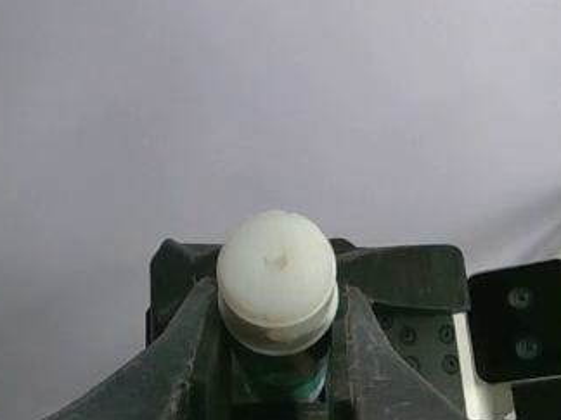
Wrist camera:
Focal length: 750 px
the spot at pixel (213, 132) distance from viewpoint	80 centimetres
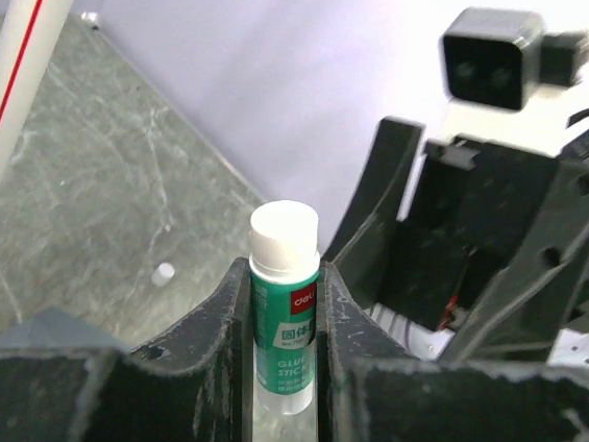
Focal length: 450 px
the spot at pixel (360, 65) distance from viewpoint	67 centimetres
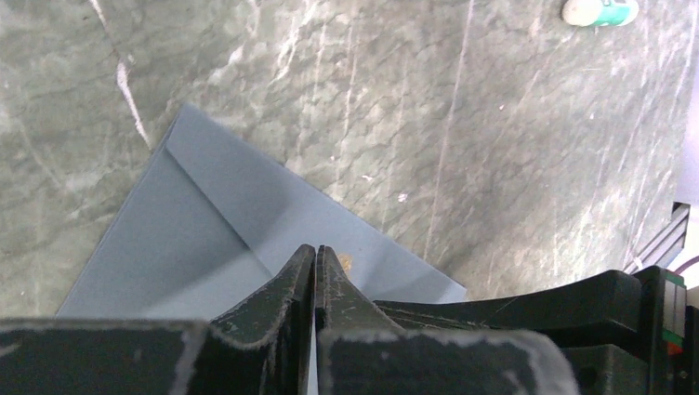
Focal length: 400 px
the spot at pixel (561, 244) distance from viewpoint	36 centimetres
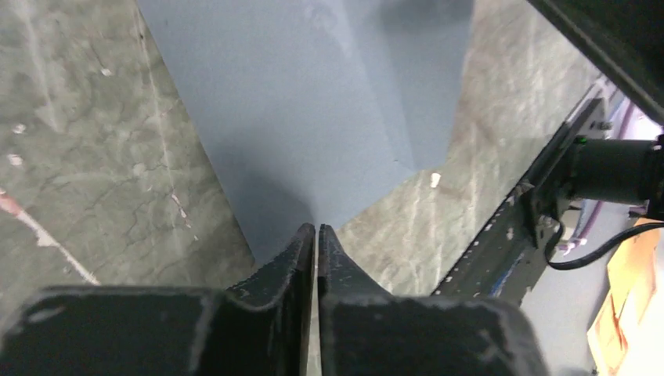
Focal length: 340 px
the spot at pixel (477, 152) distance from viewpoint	25 centimetres
